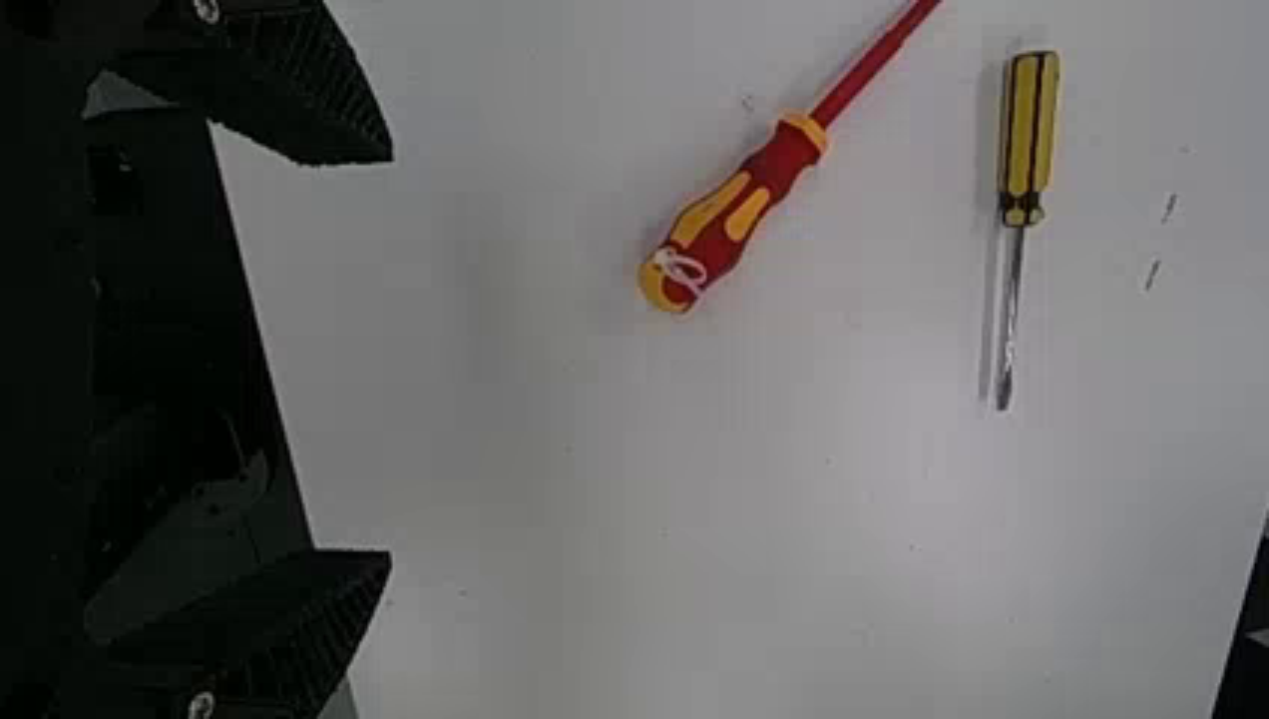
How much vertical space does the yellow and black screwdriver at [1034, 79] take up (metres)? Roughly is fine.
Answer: 0.02m
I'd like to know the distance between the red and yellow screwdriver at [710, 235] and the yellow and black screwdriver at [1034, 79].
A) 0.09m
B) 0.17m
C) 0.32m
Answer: B
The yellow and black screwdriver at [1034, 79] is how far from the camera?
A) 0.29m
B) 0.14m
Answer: A
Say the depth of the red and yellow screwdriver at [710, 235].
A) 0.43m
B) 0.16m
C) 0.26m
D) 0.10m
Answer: C
